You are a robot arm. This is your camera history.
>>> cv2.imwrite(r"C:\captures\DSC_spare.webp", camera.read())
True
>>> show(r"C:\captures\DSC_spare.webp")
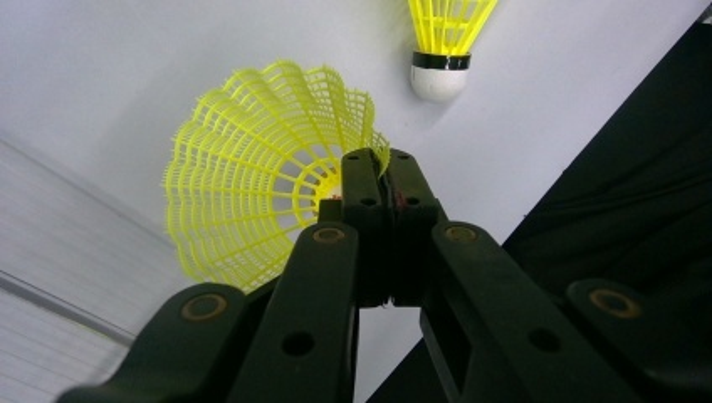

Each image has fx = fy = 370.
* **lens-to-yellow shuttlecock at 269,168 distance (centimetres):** 16
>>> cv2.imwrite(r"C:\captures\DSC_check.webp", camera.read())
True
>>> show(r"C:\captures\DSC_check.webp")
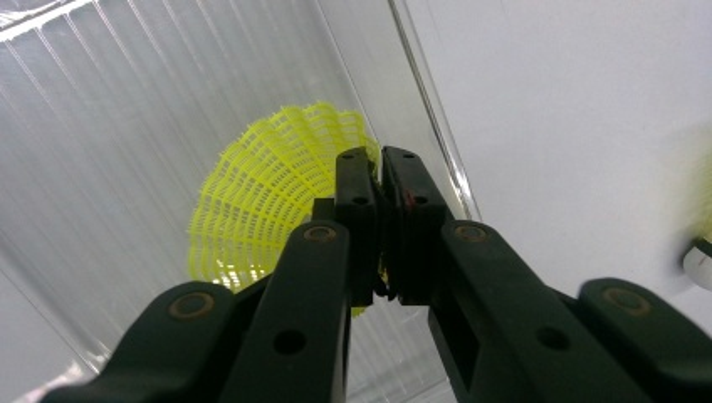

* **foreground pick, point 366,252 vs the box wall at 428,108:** point 366,252
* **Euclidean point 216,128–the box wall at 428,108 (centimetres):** 9
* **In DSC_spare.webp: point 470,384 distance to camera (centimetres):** 6
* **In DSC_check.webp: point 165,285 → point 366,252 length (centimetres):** 11
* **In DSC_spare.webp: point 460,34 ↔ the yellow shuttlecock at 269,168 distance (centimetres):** 10
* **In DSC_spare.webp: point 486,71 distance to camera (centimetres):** 20
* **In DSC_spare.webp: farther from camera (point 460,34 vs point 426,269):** point 460,34
